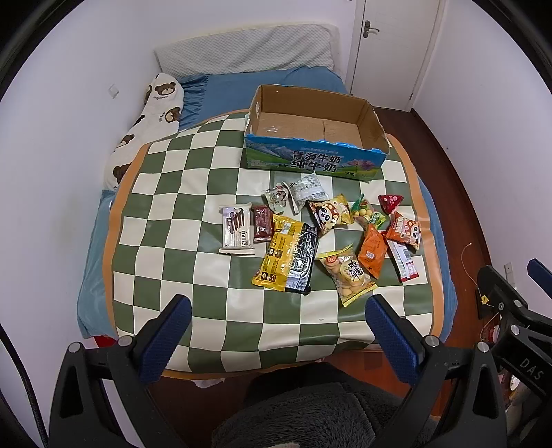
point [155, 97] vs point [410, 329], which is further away Of point [155, 97] and point [410, 329], the one sitting further away is point [155, 97].
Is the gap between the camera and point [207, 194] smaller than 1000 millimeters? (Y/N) Y
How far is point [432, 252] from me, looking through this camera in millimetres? The camera is separated from point [432, 252] by 445 millimeters.
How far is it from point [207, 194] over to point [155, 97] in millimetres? A straight line from point [207, 194] to point [155, 97] would be 1276 millimeters long.
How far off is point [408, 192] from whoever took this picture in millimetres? Along the camera's viewing axis, point [408, 192] is 497 millimeters out.
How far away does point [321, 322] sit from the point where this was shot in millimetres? Along the camera's viewing axis, point [321, 322] is 399 millimeters out.
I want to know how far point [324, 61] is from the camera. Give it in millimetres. Point [324, 61] lies at roughly 1322 millimeters from the camera.
